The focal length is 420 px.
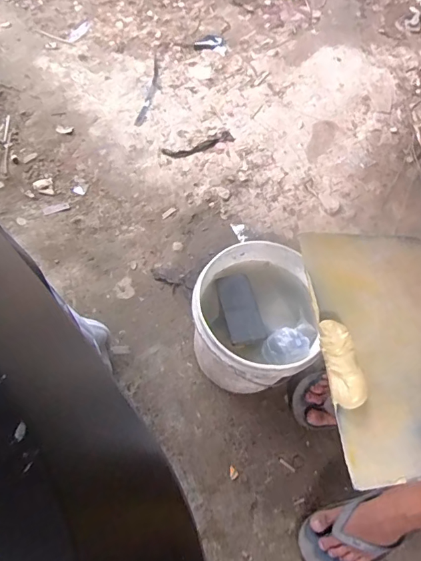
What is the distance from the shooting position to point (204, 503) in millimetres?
832

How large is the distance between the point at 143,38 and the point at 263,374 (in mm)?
1272

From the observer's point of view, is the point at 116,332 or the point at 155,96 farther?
the point at 155,96

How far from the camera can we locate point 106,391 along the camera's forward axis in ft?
2.496

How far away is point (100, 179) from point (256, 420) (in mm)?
751

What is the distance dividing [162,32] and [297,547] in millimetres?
1570

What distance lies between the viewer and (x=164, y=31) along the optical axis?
1.479 m

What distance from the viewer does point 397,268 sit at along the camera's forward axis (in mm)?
215

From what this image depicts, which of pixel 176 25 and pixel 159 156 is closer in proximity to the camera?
pixel 159 156

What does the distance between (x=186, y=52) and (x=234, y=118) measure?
336mm

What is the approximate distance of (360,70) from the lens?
4.626 ft

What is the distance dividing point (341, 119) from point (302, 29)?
434mm

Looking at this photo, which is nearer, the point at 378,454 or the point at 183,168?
the point at 378,454

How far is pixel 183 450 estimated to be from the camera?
869 millimetres

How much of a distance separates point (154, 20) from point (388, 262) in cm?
161.1

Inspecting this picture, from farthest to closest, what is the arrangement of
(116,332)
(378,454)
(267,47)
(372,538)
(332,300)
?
1. (267,47)
2. (116,332)
3. (372,538)
4. (332,300)
5. (378,454)

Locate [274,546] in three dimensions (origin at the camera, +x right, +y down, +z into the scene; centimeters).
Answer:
(12.3, 51.2, 81.3)

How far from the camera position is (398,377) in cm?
19.2

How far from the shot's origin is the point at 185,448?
0.870 meters

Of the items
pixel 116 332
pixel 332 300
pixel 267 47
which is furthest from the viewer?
pixel 267 47

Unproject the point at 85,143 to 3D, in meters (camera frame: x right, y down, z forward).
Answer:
(-0.359, -0.394, 1.212)

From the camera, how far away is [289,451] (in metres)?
0.900

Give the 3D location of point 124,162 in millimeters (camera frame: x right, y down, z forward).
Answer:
(-240, -332, 1184)
